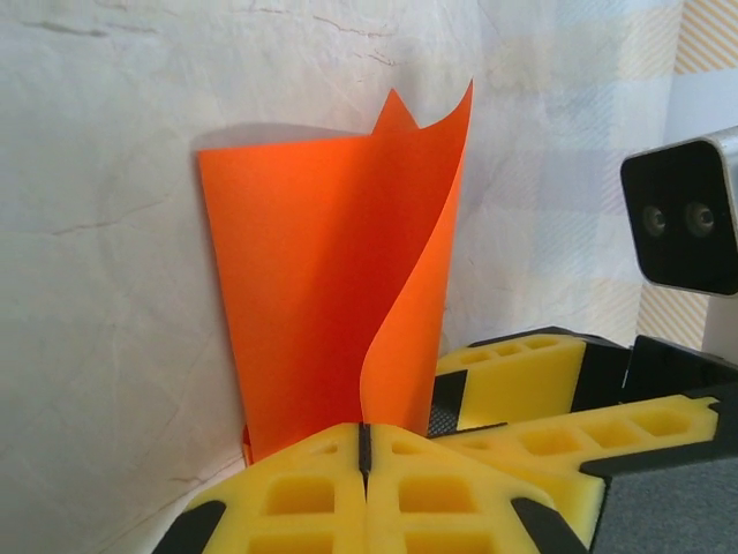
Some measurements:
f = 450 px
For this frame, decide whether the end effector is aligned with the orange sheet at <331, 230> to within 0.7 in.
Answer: No.
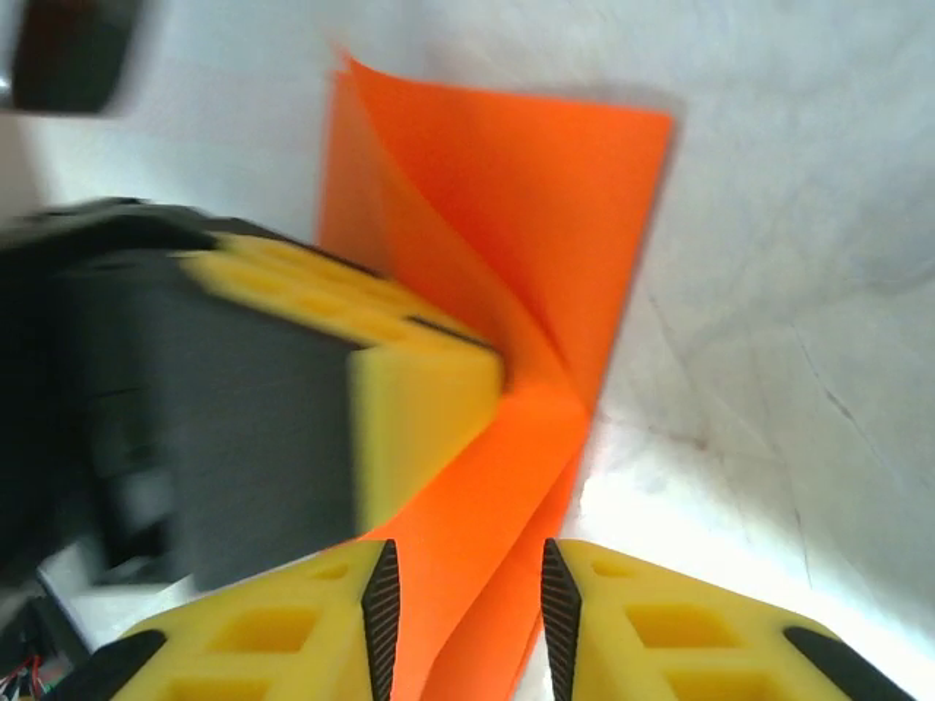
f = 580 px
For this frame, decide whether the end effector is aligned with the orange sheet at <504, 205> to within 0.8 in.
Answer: No.
